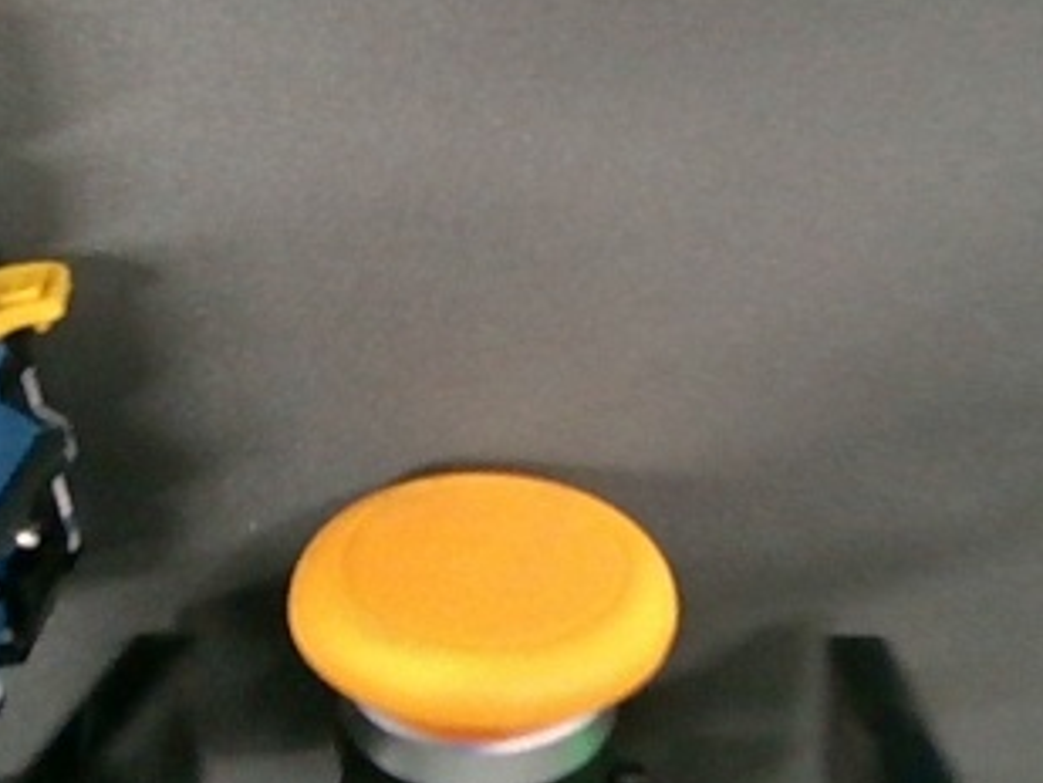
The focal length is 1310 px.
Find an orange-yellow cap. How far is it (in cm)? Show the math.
Location: (474, 605)
Opposite edges: (291, 605), (676, 605)
Span in the image = 676 − 291 = 385 px
Physical span ≈ 3.8 cm
Distance = focal length × physical span ÷ span in the image = 1310 × 3.8 ÷ 385 = 12.9 cm
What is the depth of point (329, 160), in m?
0.137
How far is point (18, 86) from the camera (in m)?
0.132
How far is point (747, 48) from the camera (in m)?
0.137
